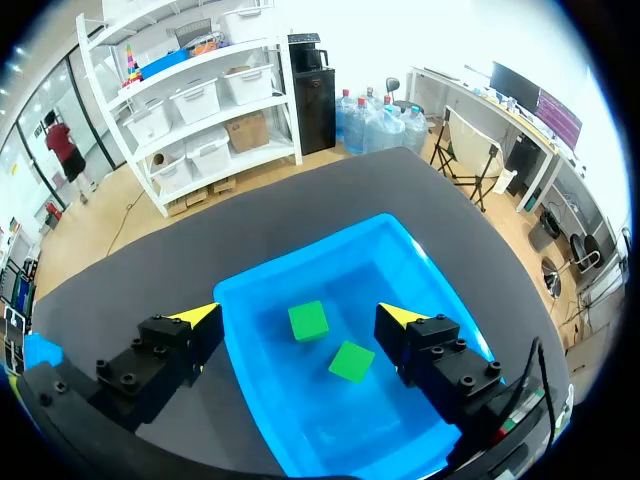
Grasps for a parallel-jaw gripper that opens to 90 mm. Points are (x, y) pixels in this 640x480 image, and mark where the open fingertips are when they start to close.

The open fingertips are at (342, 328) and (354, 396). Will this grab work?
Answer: Yes

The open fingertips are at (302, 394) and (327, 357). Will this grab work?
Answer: No

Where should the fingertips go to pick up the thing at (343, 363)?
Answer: [[324, 350], [374, 372]]

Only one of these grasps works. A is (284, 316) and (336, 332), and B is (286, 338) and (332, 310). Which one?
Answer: B

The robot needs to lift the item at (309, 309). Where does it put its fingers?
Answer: [[283, 331], [336, 317]]

